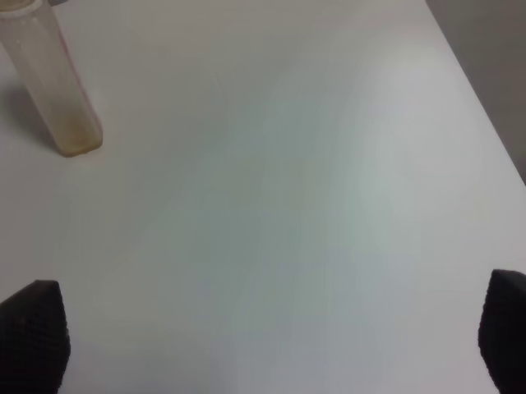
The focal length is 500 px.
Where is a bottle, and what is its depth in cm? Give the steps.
Position in the image: (31, 38)
Edges: (24, 84), (71, 64)
Apparent size = √((71 - 24)² + (84 - 64)²) = 51 px
Physical size ≈ 3.8 cm
Depth = focal length · physical size / apparent size = 500 · 3.8 / 51 = 37.3 cm
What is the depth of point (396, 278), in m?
0.38
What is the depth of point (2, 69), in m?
0.53
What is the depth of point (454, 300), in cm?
36.8
